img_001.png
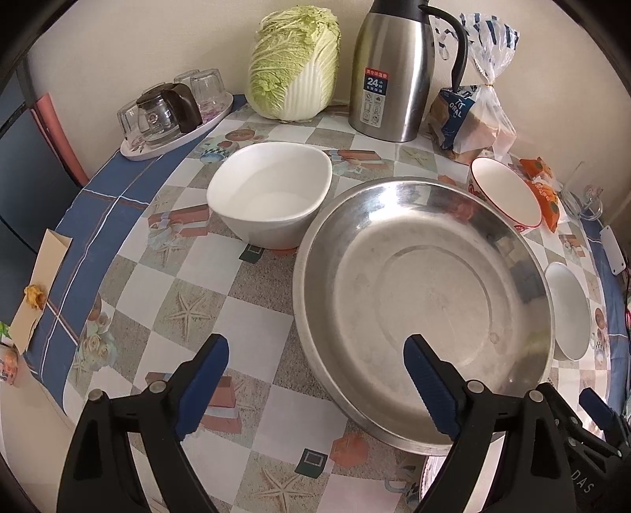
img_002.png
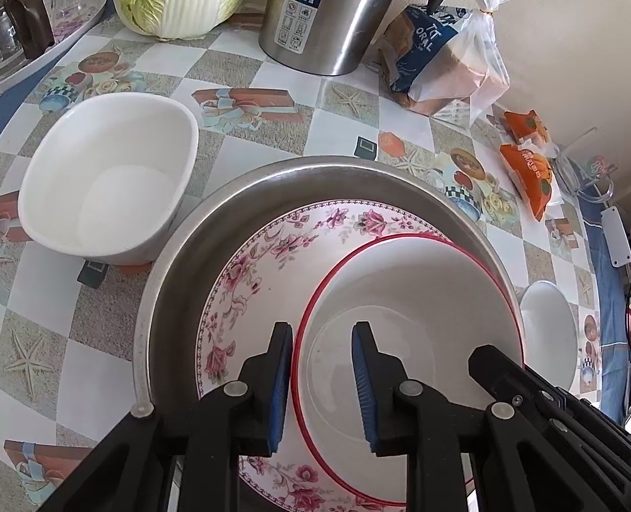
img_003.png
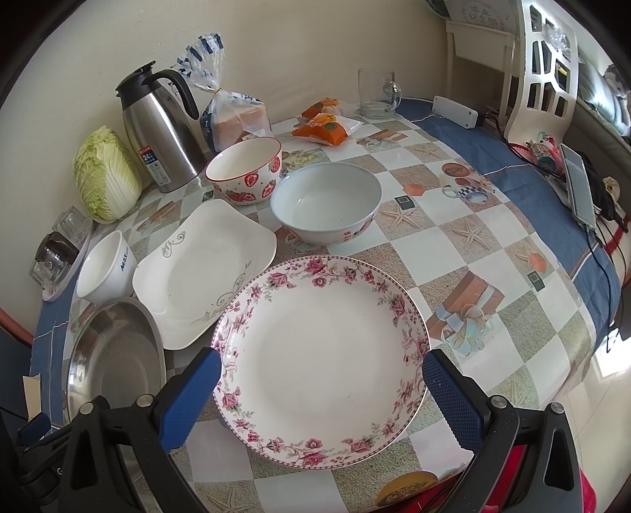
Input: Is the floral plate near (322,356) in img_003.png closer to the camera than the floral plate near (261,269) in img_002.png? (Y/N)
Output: N
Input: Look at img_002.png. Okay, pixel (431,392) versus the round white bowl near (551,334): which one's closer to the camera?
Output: Pixel (431,392)
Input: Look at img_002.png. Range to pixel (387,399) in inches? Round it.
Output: 3 inches
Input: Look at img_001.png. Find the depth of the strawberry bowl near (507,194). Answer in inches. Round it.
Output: 10 inches
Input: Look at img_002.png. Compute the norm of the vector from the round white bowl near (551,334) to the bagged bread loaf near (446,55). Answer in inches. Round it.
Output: 11 inches
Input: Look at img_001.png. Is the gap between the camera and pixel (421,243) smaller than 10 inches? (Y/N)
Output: Y
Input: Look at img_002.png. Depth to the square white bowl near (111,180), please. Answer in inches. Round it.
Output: 7 inches
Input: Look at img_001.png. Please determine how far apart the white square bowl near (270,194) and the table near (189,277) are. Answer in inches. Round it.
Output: 5 inches
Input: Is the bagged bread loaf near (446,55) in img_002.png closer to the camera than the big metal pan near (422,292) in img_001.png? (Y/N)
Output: N
